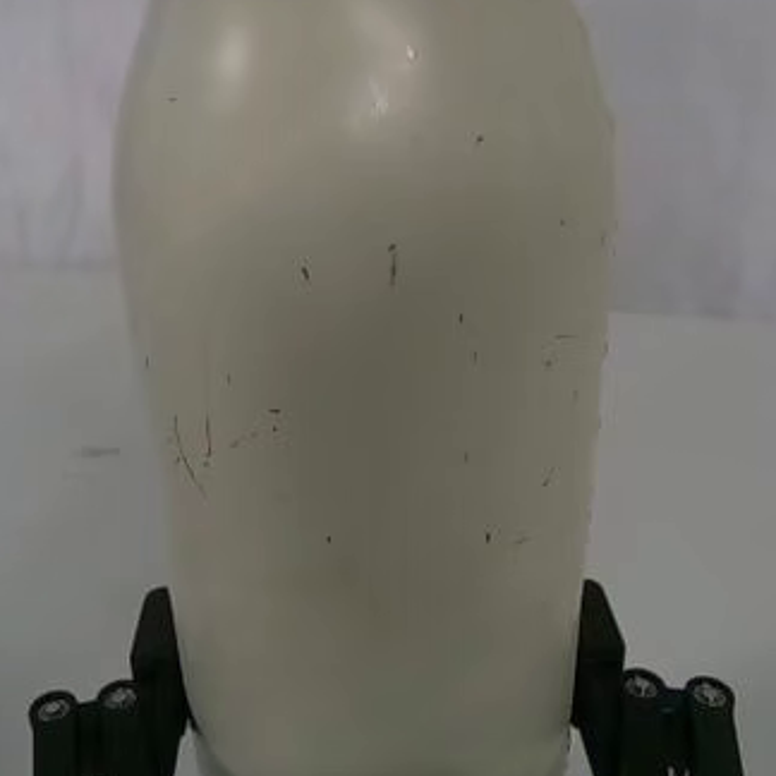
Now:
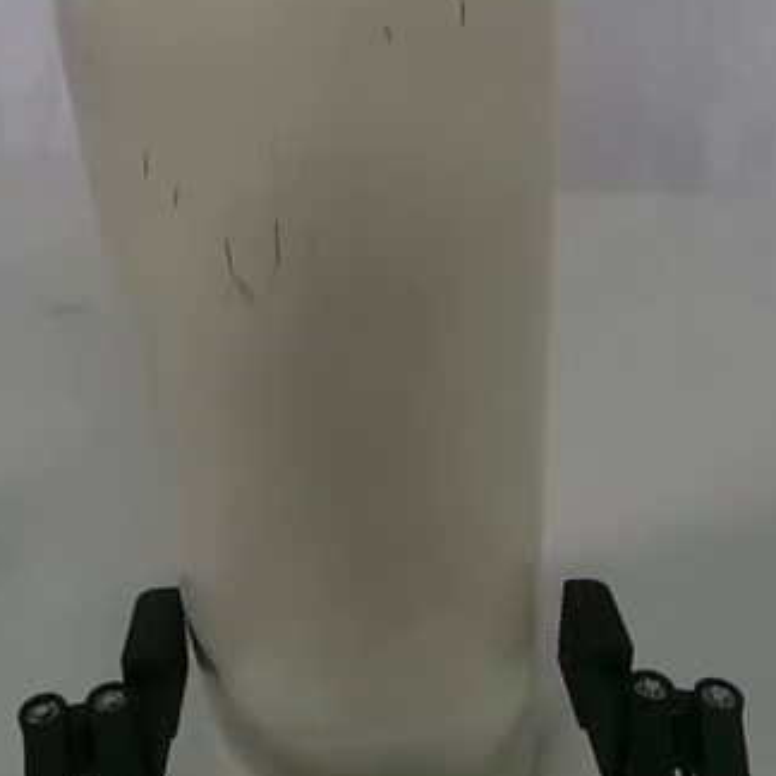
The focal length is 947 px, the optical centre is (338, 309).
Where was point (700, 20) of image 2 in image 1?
[732, 142]
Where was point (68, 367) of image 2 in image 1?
[99, 525]
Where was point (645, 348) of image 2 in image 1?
[694, 509]
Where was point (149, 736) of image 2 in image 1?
on the gripper
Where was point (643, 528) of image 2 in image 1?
hidden
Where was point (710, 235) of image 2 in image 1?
[750, 370]
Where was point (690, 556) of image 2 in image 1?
[761, 775]
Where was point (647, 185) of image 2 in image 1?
[680, 302]
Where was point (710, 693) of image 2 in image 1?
on the gripper
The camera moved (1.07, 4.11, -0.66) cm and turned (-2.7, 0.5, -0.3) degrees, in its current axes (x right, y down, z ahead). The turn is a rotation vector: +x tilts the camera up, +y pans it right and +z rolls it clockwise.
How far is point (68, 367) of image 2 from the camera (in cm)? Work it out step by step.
Same point in image 1: (99, 525)
Lens distortion: small
Corrected for the turn = (99, 525) rotated by (2.7, -0.5, 0.3) degrees = (92, 478)
Shift in y = 478 − 367 = 111 px
Pixels from centre = 478 − 309 = 169 px
Depth = (focal length × move down − pixels from centre × move ahead) ÷ shift = (947 × 4.11 − 169 × (-0.66)) ÷ 111 = (3892.17 − (-111.54)) ÷ 111 = 4003.71 ÷ 111 = 36.1 cm
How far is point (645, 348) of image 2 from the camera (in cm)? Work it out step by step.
Same point in image 1: (694, 509)
Lens distortion: small
Corrected for the turn = (694, 509) rotated by (2.7, -0.5, 0.3) degrees = (681, 464)
Shift in y = 464 − 348 = 116 px
Pixels from centre = 464 − 309 = 155 px
Depth = (focal length × move down − pixels from centre × move ahead) ÷ shift = (947 × 4.11 − 155 × (-0.66)) ÷ 116 = (3892.17 − (-102.3)) ÷ 116 = 3994.47 ÷ 116 = 34.4 cm
